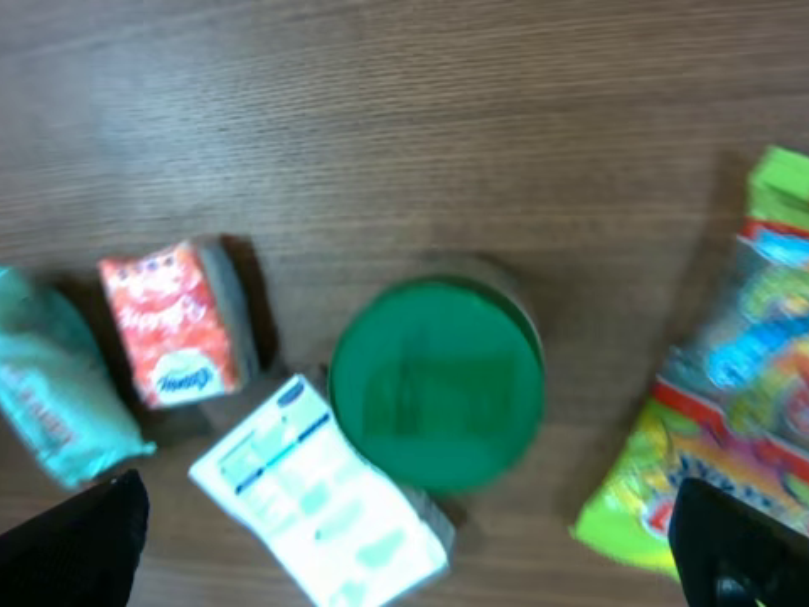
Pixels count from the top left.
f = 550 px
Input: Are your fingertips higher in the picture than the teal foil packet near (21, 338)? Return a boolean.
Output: False
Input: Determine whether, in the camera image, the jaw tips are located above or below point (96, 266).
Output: Below
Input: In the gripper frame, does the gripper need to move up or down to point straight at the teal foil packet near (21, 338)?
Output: down
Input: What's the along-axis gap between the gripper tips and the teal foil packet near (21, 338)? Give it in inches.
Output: 5.5
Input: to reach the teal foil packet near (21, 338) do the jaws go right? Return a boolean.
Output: False
